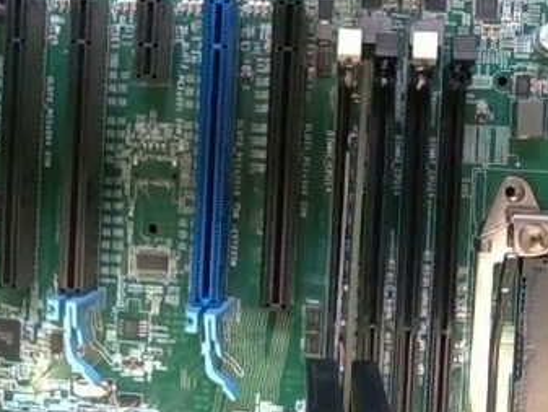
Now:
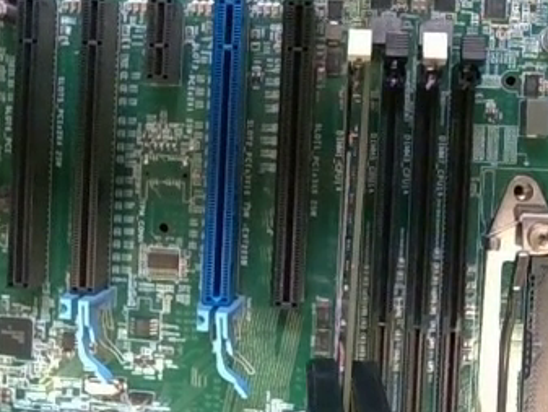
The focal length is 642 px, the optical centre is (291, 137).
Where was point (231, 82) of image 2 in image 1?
[221, 81]
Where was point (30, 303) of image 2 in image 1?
[18, 304]
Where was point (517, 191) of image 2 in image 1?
[509, 192]
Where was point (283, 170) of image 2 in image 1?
[273, 170]
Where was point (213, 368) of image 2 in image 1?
[202, 370]
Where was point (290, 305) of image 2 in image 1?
[279, 306]
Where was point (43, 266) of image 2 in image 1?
[31, 266]
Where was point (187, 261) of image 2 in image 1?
[177, 262]
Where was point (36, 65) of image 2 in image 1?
[24, 65]
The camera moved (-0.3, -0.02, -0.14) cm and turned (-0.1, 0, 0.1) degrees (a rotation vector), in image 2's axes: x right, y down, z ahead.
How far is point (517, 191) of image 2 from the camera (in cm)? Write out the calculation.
In image 1: (509, 192)
Lens distortion: small
Corrected for the turn = (509, 192) rotated by (0.1, 0, -0.1) degrees = (509, 190)
Shift in x = 509 - 517 = -8 px, too small to triangulate
Depth ≈ 18.9 cm
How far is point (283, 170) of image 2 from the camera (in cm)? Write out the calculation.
In image 1: (273, 170)
Lens distortion: small
Corrected for the turn = (273, 170) rotated by (0.1, 0, -0.1) degrees = (273, 169)
Shift in x = 273 - 283 = -10 px
Pixels from centre = 273 - 291 = -18 px
Depth = (focal length * move right - pixels from centre * move ahead) / shift = (642 * (-0.3) - (-18) * (-0.14)) / (-10) = (-192.6 - 2.52) / (-10) = -195.12 / (-10) = 19.5 cm
